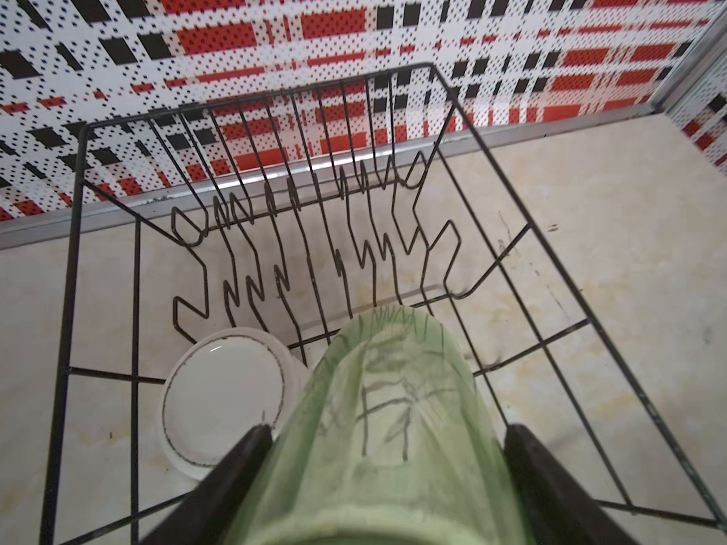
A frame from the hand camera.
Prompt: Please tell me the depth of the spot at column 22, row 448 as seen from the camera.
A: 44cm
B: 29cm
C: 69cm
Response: B

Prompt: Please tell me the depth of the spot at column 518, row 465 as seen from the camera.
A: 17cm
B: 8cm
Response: B

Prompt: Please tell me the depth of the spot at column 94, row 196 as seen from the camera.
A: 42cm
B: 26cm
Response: A

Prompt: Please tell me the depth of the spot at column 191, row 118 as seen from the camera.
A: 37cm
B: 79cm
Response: A

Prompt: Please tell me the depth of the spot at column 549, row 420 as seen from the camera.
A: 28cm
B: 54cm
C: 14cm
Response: A

